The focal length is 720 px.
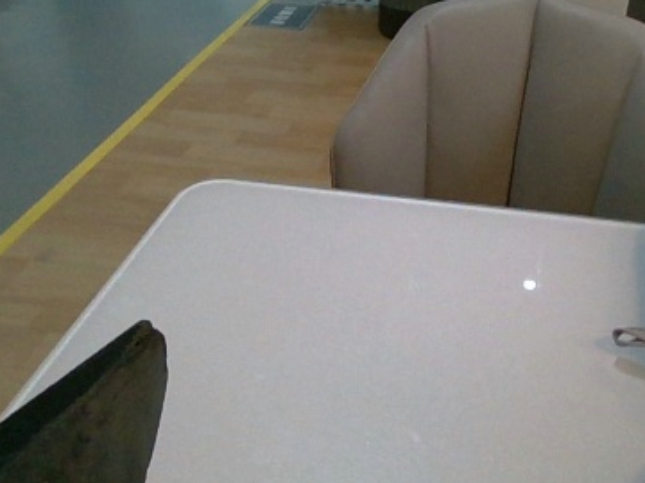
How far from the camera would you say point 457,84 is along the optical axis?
0.870m

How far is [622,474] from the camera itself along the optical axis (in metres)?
0.490

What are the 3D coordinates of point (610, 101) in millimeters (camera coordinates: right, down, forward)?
(350, -171, 831)

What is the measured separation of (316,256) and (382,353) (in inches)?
6.32

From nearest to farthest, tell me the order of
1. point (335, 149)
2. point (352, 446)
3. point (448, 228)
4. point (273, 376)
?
point (352, 446) → point (273, 376) → point (448, 228) → point (335, 149)

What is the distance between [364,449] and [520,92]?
529mm

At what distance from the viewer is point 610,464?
1.639 ft

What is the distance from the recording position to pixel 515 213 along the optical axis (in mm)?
798

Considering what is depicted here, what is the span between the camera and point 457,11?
33.26 inches

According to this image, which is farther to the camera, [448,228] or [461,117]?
[461,117]

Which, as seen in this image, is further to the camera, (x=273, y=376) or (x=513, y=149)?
(x=513, y=149)

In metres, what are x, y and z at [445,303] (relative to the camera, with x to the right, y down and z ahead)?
(0.115, 0.057, 0.662)

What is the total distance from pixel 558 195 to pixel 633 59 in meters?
0.193

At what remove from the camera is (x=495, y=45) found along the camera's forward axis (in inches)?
33.51

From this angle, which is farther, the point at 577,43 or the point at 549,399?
the point at 577,43

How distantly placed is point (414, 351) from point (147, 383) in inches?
20.80

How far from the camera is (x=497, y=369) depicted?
586 mm

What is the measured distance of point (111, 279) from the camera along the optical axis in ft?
2.342

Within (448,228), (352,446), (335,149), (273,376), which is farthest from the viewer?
(335,149)

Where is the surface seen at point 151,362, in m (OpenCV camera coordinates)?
(-0.022, 0.016, 0.098)

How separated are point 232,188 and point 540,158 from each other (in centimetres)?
38.8

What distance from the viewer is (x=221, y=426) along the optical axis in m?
0.550

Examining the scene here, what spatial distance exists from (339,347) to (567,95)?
1.494ft
